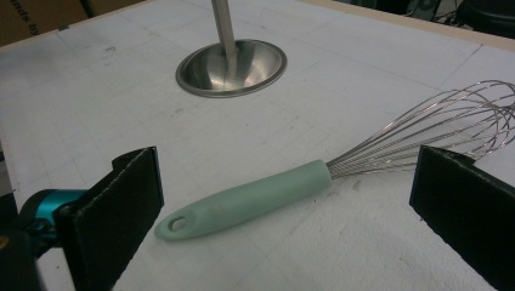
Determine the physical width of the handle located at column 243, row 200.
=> About 2.3 centimetres.
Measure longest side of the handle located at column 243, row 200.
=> About 12.5 centimetres.
